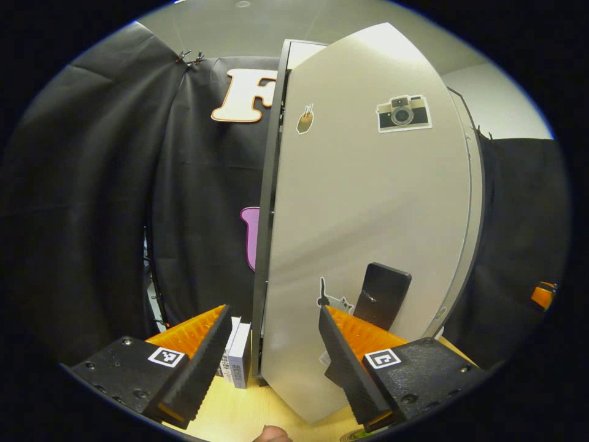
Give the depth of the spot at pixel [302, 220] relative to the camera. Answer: Around 23.4 centimetres.
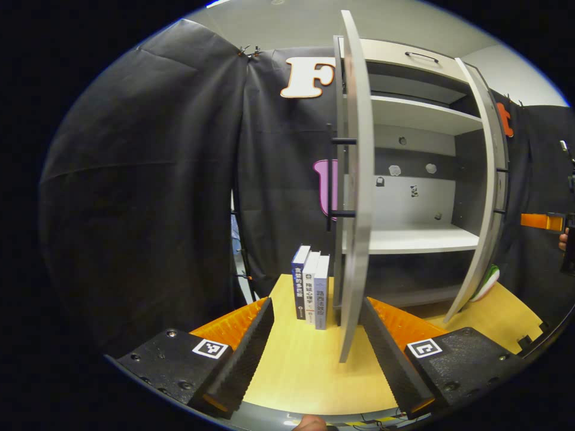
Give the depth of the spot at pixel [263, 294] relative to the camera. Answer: Around 89.1 centimetres.
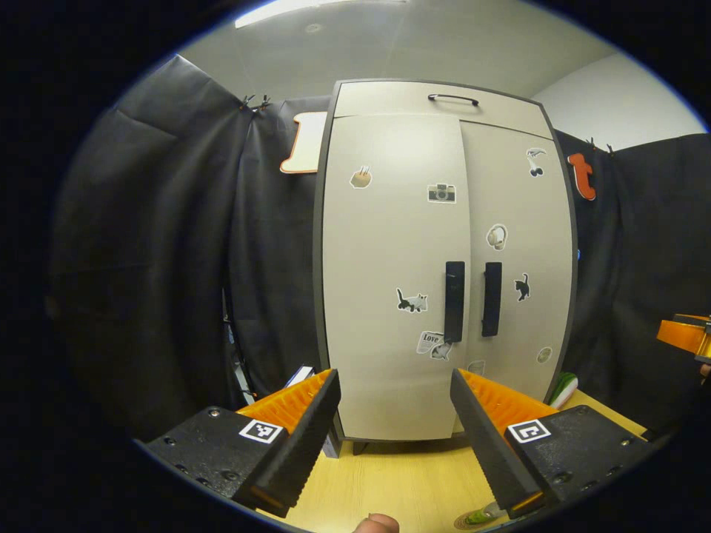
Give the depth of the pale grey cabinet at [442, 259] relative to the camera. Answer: Around 35.4 centimetres.
